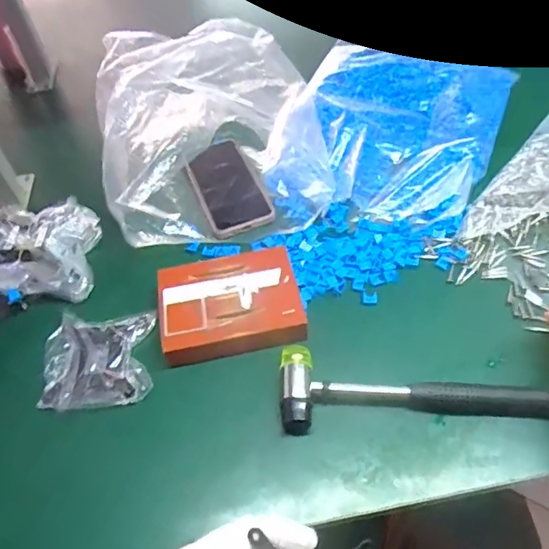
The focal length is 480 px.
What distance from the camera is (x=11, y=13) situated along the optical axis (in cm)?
77.8

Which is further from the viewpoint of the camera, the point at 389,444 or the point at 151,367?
the point at 151,367

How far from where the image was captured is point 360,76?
69.3cm

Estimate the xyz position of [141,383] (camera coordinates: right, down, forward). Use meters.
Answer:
(-0.125, 0.102, 0.452)

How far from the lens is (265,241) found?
0.556 m

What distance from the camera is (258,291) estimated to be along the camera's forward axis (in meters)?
0.484

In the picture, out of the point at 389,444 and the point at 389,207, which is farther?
the point at 389,207

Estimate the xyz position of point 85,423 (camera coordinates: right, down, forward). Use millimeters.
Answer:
(-192, 151, 489)

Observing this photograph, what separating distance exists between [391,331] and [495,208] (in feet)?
0.672

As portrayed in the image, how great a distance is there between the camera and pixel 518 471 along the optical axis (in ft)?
1.283

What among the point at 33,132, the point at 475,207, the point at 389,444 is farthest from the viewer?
the point at 33,132

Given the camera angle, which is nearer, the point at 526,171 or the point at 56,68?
the point at 526,171

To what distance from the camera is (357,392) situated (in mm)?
424

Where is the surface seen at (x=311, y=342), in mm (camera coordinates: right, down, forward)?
(36, 67, 473)

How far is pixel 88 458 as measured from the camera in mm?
484

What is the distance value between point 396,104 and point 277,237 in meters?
0.279

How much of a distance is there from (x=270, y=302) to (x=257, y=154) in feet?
0.874

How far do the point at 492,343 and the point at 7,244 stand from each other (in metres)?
0.513

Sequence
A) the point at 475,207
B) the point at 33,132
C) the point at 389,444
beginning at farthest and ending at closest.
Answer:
the point at 33,132, the point at 475,207, the point at 389,444

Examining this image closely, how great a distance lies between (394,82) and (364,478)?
538 mm

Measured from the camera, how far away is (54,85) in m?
0.838

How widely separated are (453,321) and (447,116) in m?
0.308

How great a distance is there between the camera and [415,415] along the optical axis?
420 millimetres
